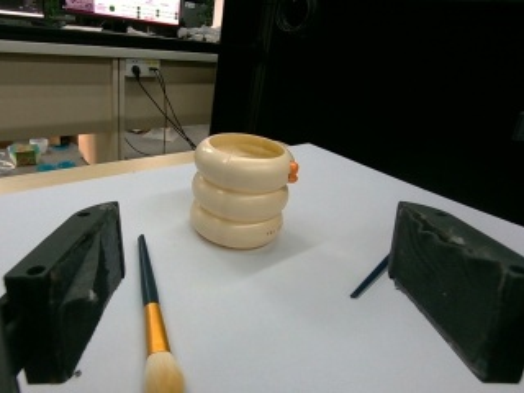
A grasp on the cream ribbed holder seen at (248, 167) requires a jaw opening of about 98mm.
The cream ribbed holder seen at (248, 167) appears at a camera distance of 326mm.
